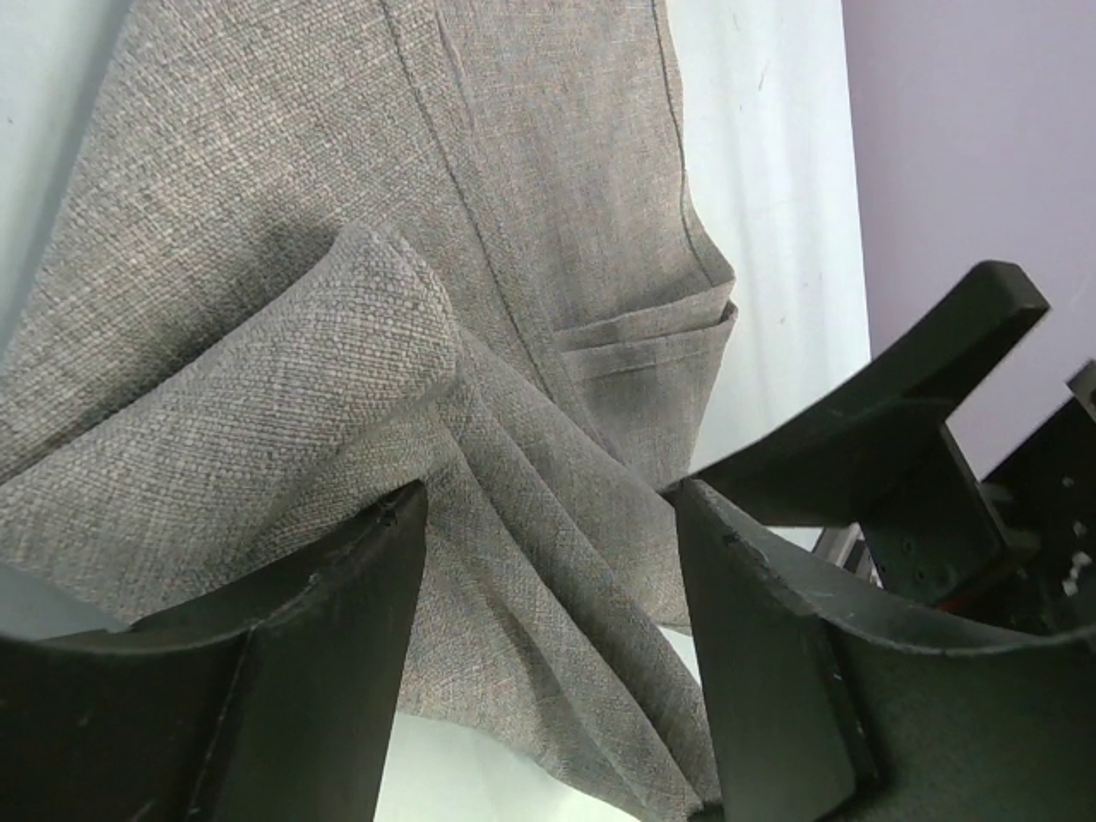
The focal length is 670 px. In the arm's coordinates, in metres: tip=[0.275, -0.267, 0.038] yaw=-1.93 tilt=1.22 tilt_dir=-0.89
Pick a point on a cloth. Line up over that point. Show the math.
Cloth: at (379, 244)
Spot straight below the gripper: (501, 491)
Offset right in the image ≈ -0.047 m
Offset up in the image ≈ 0.044 m
Image right, in the arm's axes = (cos(yaw), sin(yaw)) = (cos(-1.93), sin(-1.93)) = (-0.352, -0.936)
Image up, in the arm's axes = (-sin(yaw), cos(yaw)) = (0.936, -0.352)
Move = offset right * image right + offset up * image up = -0.047 * (-0.352, -0.936) + 0.044 * (0.936, -0.352) = (0.058, 0.029) m
Goal = tip + move = (0.275, -0.267) + (0.058, 0.029) = (0.333, -0.238) m
Length of the move = sqrt(0.058^2 + 0.029^2) = 0.065 m
Lined up to begin with (within 0.02 m)? 0.065 >= 0.02, so no
